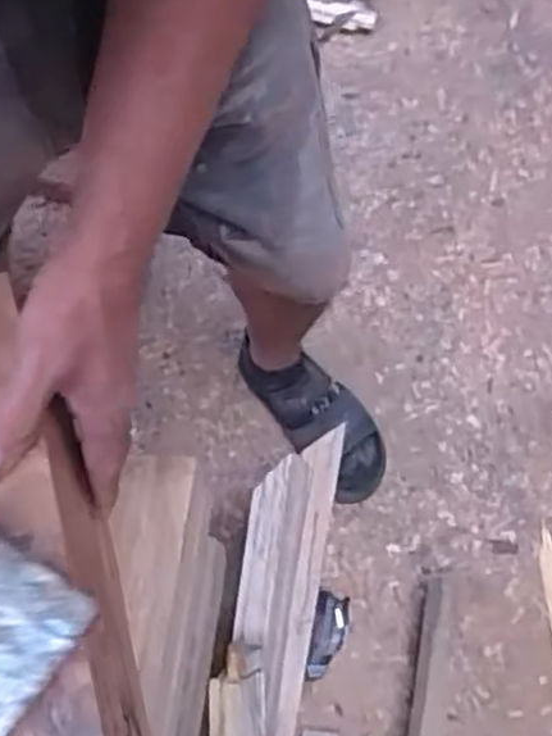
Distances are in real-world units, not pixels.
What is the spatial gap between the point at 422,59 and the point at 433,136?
134 millimetres

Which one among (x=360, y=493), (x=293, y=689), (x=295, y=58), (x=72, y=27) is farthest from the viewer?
(x=360, y=493)

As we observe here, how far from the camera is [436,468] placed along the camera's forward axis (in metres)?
1.13

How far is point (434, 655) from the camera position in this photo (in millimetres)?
947

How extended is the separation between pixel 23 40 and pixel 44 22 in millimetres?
15

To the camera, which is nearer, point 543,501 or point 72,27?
point 72,27

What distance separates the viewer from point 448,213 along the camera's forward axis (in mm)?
1277

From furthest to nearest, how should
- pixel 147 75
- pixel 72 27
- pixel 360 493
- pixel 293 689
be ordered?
pixel 360 493 > pixel 293 689 > pixel 72 27 > pixel 147 75

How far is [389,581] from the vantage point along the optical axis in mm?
1080

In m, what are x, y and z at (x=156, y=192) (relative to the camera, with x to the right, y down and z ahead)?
(-0.057, -0.082, 0.433)

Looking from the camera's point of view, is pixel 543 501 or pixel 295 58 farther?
pixel 543 501

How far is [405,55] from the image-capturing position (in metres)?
1.38

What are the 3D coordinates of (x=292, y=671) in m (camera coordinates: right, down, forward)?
(0.016, 0.295, 0.838)

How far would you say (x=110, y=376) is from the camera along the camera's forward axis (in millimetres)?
452

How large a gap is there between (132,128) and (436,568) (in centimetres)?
79.3

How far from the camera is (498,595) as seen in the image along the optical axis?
106.1cm

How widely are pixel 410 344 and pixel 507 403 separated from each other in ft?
0.50

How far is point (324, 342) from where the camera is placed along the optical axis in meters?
1.20

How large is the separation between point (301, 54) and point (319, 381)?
596 mm

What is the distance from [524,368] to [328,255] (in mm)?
562

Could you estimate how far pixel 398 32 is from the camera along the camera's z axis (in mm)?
1386

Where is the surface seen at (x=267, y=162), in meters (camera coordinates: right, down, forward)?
(-0.006, -0.138, 0.618)
